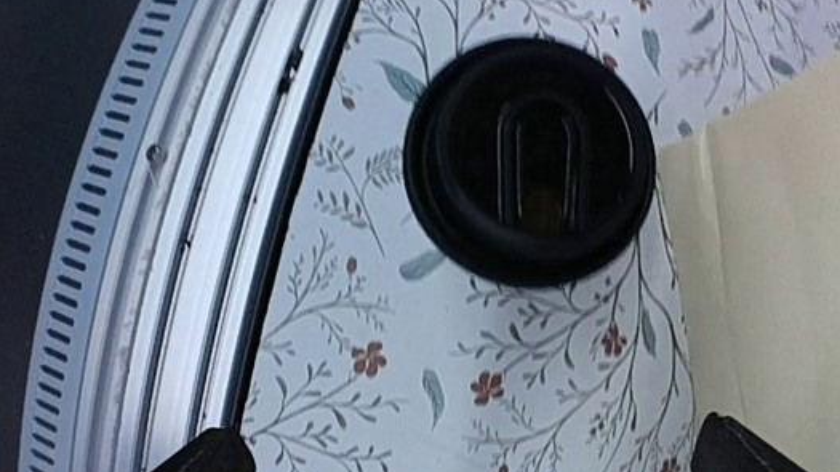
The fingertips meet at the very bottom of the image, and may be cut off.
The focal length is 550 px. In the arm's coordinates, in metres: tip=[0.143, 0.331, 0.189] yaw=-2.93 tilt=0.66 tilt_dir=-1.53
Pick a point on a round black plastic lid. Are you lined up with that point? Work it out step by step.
Round black plastic lid: pixel (528, 157)
Where the gripper would land, going straight down: (422, 358)
Gap right in the image ≈ 0.029 m
Gap up in the image ≈ 0.075 m
Image right, in the arm's axes = (cos(yaw), sin(yaw)) = (cos(-2.93), sin(-2.93)) = (-0.978, -0.210)
Image up, in the arm's axes = (-sin(yaw), cos(yaw)) = (0.210, -0.978)
Move = gap right × image right + gap up × image up = 0.029 × (-0.978, -0.210) + 0.075 × (0.210, -0.978) = (-0.013, -0.079) m
Goal = tip + move = (0.143, 0.331) + (-0.013, -0.079) = (0.130, 0.252) m
Length of the move = √((-0.013)² + (-0.079)²) = 0.080 m
Lined up (within 0.02 m)? 0.080 ≥ 0.02, so no
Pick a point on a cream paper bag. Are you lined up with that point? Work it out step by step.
Cream paper bag: pixel (820, 202)
Where the gripper would land, going straight down: (422, 358)
Gap right in the image ≈ 0.141 m
Gap up in the image ≈ 0.058 m
Image right, in the arm's axes = (cos(yaw), sin(yaw)) = (cos(-2.93), sin(-2.93)) = (-0.978, -0.210)
Image up, in the arm's axes = (-sin(yaw), cos(yaw)) = (0.210, -0.978)
Move = gap right × image right + gap up × image up = 0.141 × (-0.978, -0.210) + 0.058 × (0.210, -0.978) = (-0.126, -0.086) m
Goal = tip + move = (0.143, 0.331) + (-0.126, -0.086) = (0.017, 0.245) m
Length of the move = √((-0.126)² + (-0.086)²) = 0.153 m
Lined up (within 0.02 m)? 0.153 ≥ 0.02, so no
